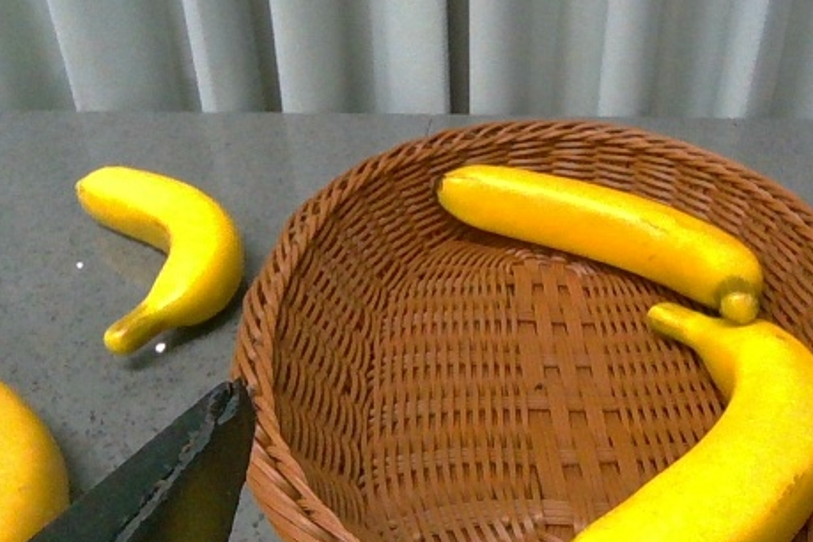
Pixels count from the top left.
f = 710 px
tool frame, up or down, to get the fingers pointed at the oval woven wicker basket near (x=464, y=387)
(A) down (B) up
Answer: A
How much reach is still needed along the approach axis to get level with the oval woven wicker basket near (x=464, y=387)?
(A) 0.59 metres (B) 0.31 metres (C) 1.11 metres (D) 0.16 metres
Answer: D
